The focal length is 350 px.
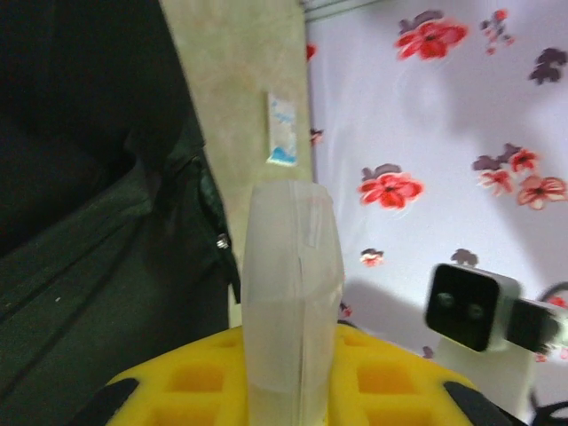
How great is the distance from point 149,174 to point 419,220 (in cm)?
53.9

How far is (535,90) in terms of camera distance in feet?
1.828

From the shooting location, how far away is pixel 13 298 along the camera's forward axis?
158 mm

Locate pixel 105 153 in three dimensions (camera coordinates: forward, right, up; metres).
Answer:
(0.210, -0.109, 0.036)

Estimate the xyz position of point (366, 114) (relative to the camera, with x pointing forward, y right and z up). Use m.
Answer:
(0.675, 0.161, 0.190)

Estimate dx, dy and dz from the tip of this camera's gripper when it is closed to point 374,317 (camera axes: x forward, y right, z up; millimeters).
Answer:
(603, 180, -180)

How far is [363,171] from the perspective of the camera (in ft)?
2.252

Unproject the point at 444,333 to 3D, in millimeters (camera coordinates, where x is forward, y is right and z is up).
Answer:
(201, 93, -70)

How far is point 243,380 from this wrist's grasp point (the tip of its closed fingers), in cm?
3.2

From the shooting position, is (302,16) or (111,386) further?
(302,16)

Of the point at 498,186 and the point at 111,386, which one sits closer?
the point at 111,386

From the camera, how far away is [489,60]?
581mm

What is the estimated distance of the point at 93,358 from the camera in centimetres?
19.6

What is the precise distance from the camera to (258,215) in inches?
2.89

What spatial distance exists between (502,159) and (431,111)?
14.5 centimetres

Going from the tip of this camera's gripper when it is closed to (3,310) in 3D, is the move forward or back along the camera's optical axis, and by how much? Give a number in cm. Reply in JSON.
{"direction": "forward", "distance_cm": 6.0}

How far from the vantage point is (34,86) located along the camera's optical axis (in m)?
0.180

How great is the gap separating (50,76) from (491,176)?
630mm

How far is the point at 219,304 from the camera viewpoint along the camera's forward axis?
0.291m

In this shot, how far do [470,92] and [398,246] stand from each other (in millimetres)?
298

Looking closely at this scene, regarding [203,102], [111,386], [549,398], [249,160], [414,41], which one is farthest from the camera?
[414,41]

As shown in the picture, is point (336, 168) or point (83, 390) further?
point (336, 168)

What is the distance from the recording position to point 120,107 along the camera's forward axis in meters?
0.222

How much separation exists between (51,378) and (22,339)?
28 mm

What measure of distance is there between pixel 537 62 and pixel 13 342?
2.381 feet

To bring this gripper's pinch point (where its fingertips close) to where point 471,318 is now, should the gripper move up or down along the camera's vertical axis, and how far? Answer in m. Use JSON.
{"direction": "down", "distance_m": 0.028}

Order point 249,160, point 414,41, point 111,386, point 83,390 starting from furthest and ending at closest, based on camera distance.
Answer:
point 414,41
point 249,160
point 83,390
point 111,386
